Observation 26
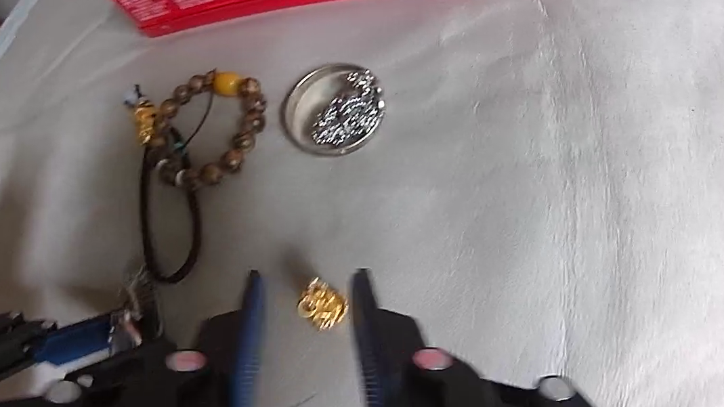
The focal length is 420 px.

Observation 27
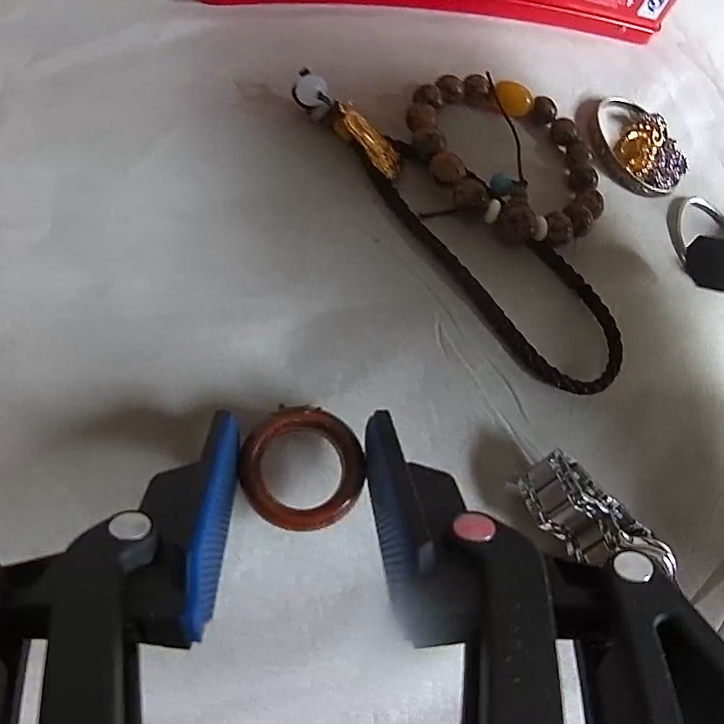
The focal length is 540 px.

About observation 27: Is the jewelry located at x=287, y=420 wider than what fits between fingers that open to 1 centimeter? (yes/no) yes
